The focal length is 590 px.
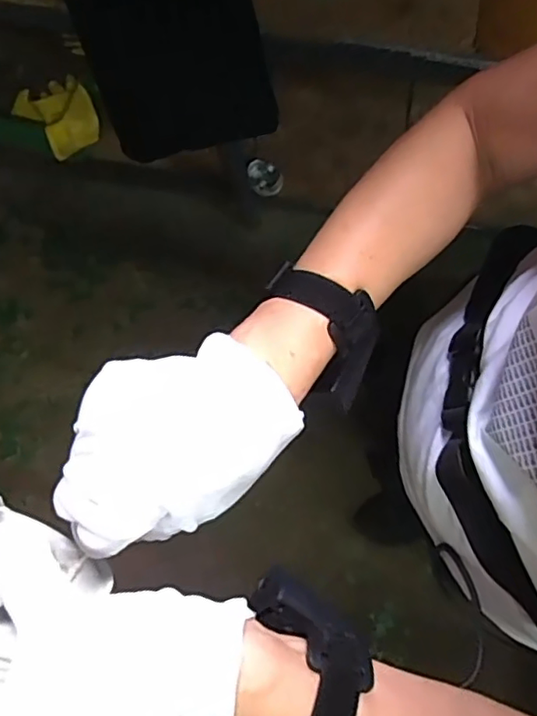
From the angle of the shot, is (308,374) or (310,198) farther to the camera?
(310,198)

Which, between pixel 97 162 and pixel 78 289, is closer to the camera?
pixel 97 162

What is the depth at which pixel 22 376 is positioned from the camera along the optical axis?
140.4cm

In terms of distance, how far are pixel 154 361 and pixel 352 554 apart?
1048 millimetres

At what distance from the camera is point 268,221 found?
1.423 m

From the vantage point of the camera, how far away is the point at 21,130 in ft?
4.273

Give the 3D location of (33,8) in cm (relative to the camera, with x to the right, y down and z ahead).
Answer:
(-33.7, -50.1, 83.0)

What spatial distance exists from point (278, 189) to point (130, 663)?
3.569ft

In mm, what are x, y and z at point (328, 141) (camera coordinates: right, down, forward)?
(132, -475, 1249)

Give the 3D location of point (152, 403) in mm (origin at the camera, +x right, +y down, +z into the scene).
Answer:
(-61, 23, 324)

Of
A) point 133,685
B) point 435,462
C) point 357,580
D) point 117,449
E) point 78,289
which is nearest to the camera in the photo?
point 133,685

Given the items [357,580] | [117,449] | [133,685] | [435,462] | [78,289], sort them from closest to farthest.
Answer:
[133,685] → [117,449] → [435,462] → [357,580] → [78,289]

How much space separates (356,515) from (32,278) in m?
0.926

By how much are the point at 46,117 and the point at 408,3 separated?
859mm

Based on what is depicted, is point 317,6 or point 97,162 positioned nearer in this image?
point 317,6

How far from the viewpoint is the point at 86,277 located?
1.455 meters

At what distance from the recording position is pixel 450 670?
1.209 meters

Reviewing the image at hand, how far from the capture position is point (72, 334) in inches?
56.67

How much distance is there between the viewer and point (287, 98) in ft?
3.954

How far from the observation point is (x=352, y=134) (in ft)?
4.082

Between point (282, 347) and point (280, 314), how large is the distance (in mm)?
21

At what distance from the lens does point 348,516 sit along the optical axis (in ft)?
4.162

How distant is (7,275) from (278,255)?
0.642 metres
